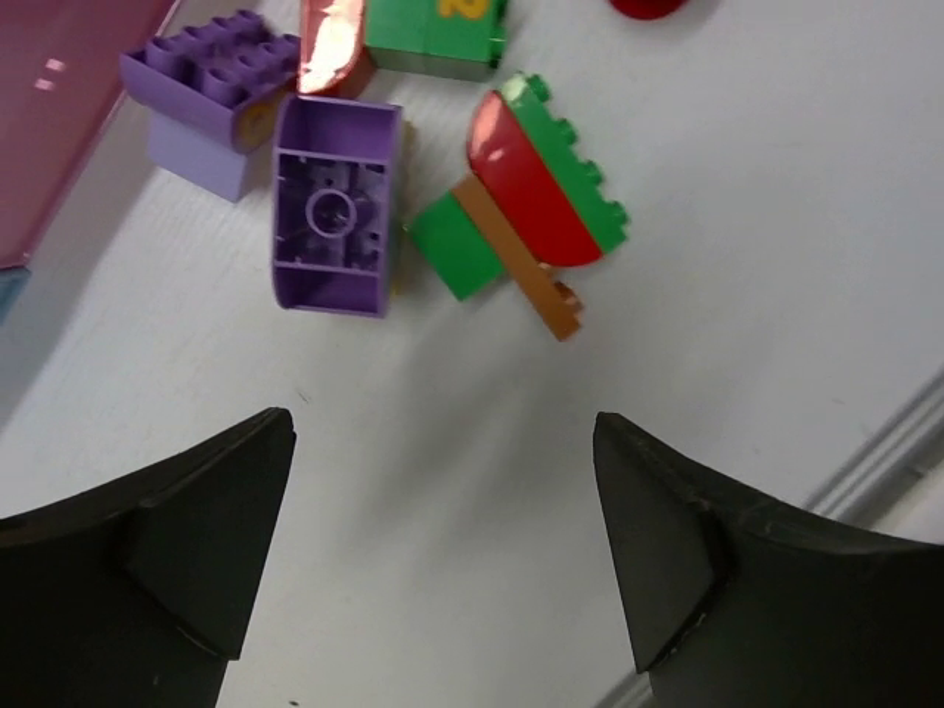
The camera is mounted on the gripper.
If a laser pointer held at the purple lego located at [335, 143] put its dot on the green lego located at [525, 95], in which direction across the image was it shining, left or right? Answer: right
To make the green lego located at [525, 95] bump the purple lego located at [335, 143] by a sideways shove, should the shove go rightward or leftward, as the camera sees it? Answer: leftward
